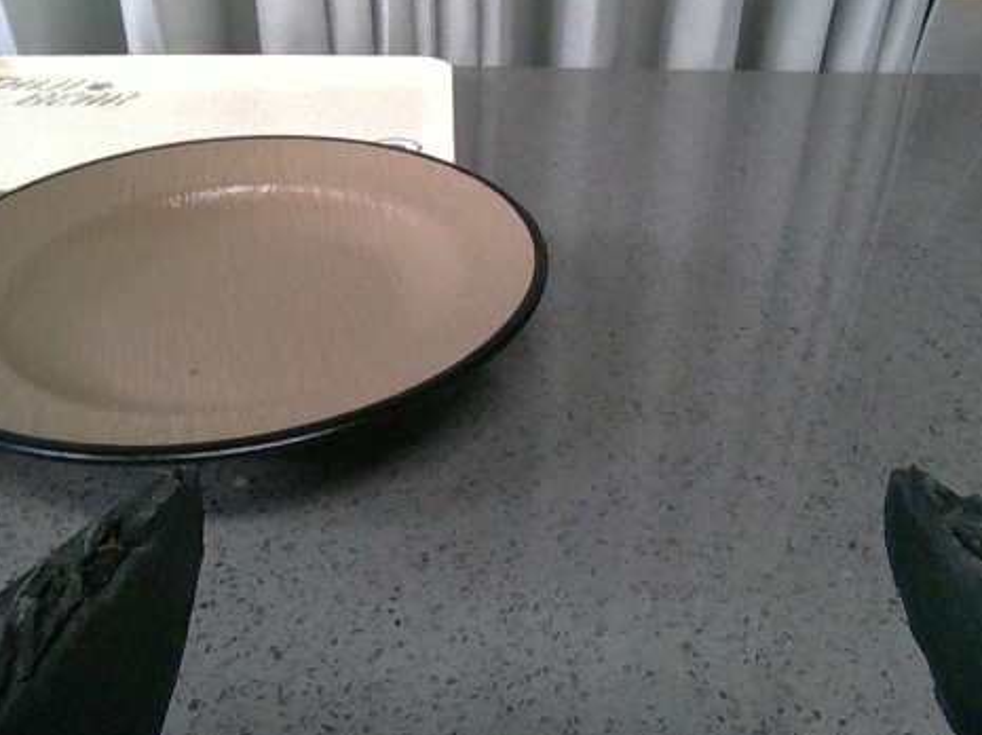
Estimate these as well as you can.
the plate at (186, 303) side relative to gripper (left/right): left
end effector approach distance the plate at (186, 303) (mm): 203
